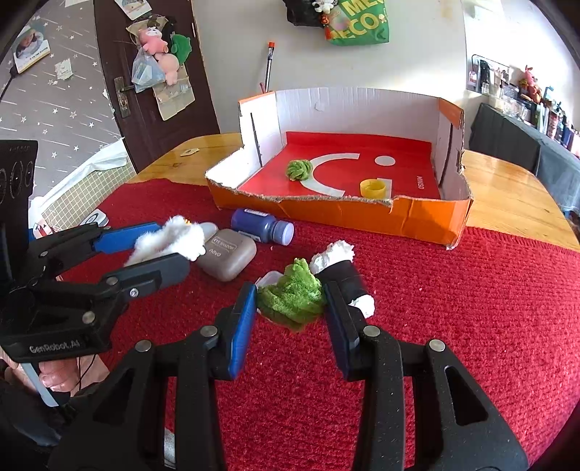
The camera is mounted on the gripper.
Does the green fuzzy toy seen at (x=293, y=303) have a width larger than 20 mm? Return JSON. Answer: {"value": true}
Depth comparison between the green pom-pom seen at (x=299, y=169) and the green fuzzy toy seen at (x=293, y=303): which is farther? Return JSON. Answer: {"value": "green pom-pom"}
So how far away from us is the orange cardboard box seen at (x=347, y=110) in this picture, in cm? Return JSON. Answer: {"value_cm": 31.6}
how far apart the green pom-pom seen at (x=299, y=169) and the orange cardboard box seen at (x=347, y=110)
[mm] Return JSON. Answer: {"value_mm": 147}
